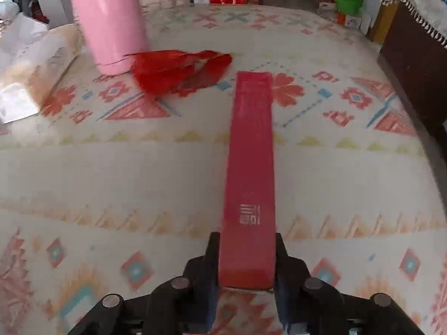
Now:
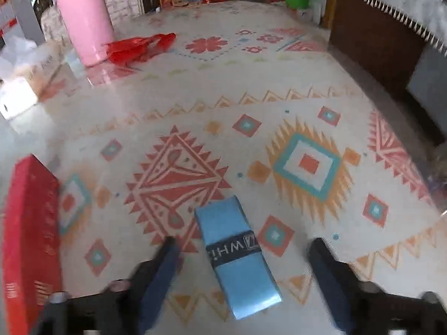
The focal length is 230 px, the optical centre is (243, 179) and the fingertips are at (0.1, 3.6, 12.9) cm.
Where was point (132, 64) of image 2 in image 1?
[165, 97]
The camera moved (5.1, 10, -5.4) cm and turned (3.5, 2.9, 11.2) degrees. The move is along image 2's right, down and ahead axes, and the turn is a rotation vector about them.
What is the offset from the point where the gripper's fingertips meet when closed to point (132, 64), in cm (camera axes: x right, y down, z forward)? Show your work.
Match in image 1: (165, 97)
Lens distortion: too large to triangulate
Depth by eye ≈ 24.6 cm
Right of the camera ≈ -14.4 cm
Down from the camera ≈ -15.0 cm
Offset = (right, down, depth) − fingertips = (-14.4, -15.0, 24.6) − (0.1, 3.6, 12.9) = (-14.5, -18.6, 11.7) cm
Between the fingers? no
